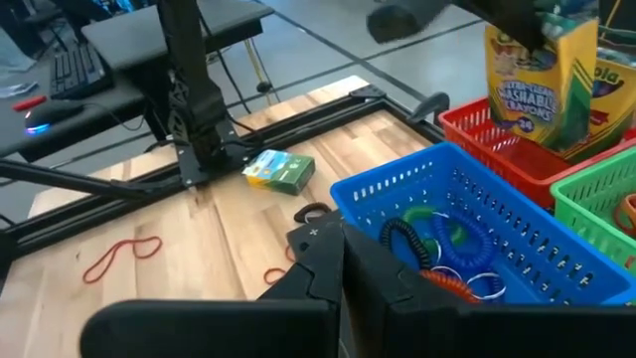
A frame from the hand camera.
the depth at point (348, 62) in cm? Number only. 297.2
Depth reading at the box at (538, 89) in cm? Number only. 23.4
Who's farther from the camera here, the blue basket at (467, 239) or point (27, 214)? point (27, 214)
What's the z-distance of point (271, 147) from the camera in cm? Number only. 62.2
Work out how much farther point (631, 129) lies from the camera than point (329, 284) does. Answer in cm. Number only. 21.0
How far from the camera would you say point (172, 140) is in cm? Number only. 69.5
how far away is point (607, 107) from the camera in this shot
Answer in cm. Number only. 25.3
